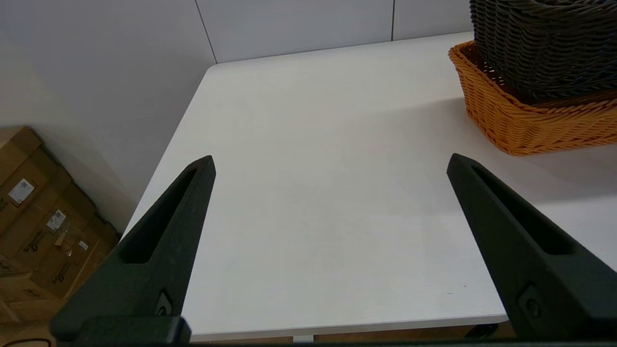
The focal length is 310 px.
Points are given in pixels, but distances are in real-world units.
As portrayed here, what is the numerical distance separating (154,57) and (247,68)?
0.705ft

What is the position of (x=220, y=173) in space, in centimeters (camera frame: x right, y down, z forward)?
(-12.9, -0.6, 43.2)

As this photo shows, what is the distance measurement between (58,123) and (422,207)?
0.958 metres

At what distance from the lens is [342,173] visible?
1.335 feet

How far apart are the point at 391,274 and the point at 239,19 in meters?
0.578

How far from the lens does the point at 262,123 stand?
1.660ft

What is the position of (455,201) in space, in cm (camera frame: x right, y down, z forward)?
(16.4, 2.7, 35.8)

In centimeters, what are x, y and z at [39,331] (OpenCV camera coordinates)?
(-88.2, 49.5, 99.4)

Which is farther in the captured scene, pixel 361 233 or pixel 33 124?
pixel 33 124

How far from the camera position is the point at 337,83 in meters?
0.575

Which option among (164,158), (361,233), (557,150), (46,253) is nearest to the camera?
(361,233)

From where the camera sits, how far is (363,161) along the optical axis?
1.377ft

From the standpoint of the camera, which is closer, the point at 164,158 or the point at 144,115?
the point at 164,158

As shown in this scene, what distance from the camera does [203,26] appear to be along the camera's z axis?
0.637 metres

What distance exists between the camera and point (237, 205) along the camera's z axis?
386 mm

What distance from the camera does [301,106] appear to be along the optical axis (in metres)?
0.530

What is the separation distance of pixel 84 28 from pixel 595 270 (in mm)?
842

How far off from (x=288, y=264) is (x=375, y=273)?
0.291 feet

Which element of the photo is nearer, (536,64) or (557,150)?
(536,64)

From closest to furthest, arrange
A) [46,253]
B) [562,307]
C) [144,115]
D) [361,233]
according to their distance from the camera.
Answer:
[562,307] < [361,233] < [144,115] < [46,253]

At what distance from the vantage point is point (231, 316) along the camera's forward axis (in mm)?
289

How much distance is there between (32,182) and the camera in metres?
0.853

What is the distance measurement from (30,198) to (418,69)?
1038 mm
